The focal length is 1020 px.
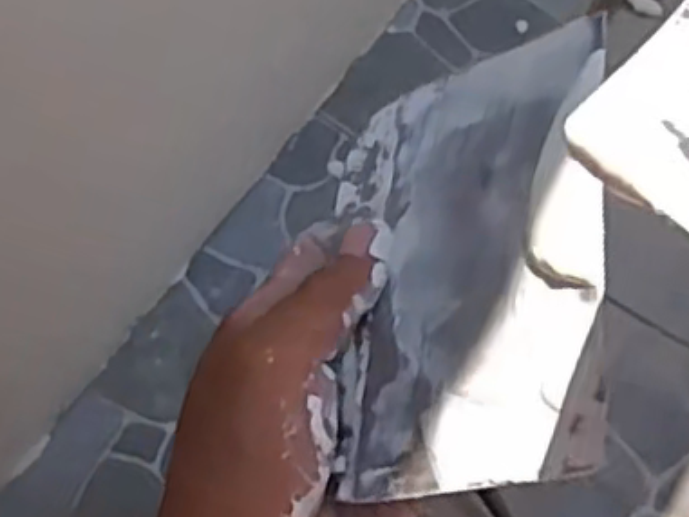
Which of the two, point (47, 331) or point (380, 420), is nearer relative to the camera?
point (380, 420)

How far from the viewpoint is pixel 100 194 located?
26.31 inches

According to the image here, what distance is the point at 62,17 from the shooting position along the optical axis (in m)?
0.612

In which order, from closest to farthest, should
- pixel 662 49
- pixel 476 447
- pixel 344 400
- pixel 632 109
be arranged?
pixel 632 109
pixel 662 49
pixel 476 447
pixel 344 400

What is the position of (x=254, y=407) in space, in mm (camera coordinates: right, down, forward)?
(-24, 39, 267)

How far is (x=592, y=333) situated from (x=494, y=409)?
3.0cm

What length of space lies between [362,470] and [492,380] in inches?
1.71

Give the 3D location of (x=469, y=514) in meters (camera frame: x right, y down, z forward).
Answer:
(0.056, 0.116, 0.476)

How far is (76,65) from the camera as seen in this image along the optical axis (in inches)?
24.81

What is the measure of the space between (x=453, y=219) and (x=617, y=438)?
1.643 ft

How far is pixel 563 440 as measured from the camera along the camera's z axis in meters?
0.244

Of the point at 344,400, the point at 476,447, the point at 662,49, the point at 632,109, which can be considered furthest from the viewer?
the point at 344,400

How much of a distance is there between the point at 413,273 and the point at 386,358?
2.7cm

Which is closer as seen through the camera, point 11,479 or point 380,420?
point 380,420

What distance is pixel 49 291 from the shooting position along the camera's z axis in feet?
2.156

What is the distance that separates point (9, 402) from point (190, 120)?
23.2 cm

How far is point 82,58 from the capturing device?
63.3 centimetres

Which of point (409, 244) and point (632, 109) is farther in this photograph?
point (409, 244)

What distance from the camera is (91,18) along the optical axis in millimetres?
633

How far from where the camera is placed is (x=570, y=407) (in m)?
0.246

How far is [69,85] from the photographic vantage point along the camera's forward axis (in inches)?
24.76

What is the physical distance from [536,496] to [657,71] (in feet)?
1.913

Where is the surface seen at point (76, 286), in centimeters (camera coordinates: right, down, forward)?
(-17.9, 1.9, 67.2)
